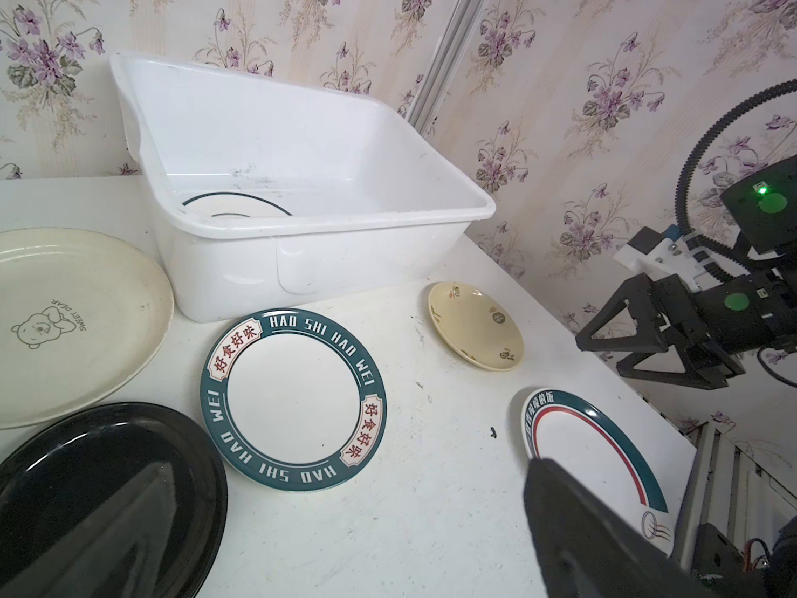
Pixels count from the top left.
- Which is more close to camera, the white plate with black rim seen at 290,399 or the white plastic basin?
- The white plate with black rim.
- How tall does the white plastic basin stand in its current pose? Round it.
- 0.15 meters.
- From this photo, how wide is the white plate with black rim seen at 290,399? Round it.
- 0.18 meters.
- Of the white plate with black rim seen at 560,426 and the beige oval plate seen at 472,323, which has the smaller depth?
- The white plate with black rim.
